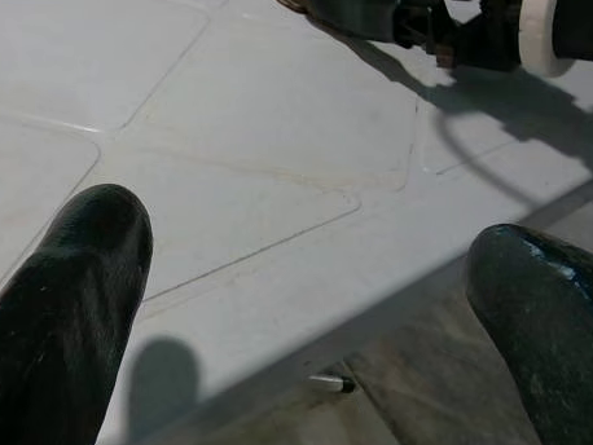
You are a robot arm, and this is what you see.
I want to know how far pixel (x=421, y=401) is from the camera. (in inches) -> ~36.3 in
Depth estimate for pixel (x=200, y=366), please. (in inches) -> ~5.4 in
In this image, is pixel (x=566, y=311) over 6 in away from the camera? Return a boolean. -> false
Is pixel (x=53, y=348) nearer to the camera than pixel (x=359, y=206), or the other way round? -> pixel (x=53, y=348)
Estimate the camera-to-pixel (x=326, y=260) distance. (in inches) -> ~6.6 in
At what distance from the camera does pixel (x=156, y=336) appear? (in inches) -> ~5.5 in
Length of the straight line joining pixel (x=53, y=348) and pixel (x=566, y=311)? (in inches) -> ~2.7 in
